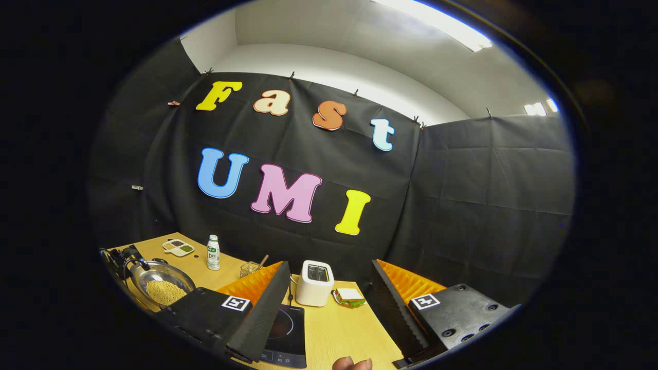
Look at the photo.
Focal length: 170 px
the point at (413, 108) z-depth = 1.439 m.
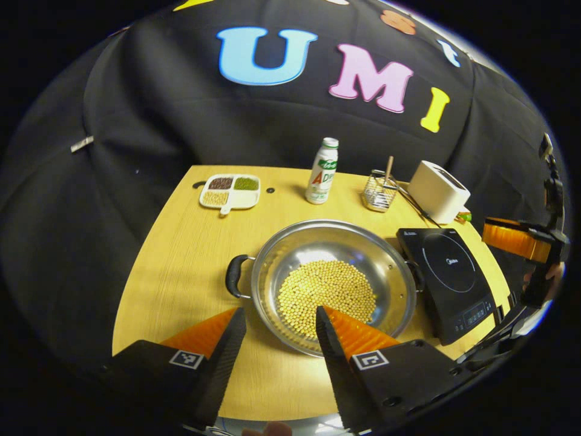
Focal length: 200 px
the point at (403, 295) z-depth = 0.278 m.
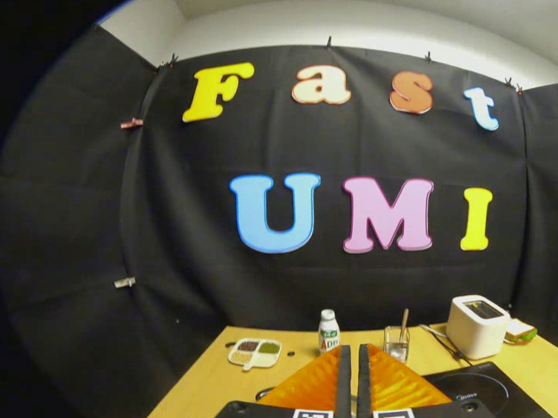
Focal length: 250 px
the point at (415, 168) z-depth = 0.825 m.
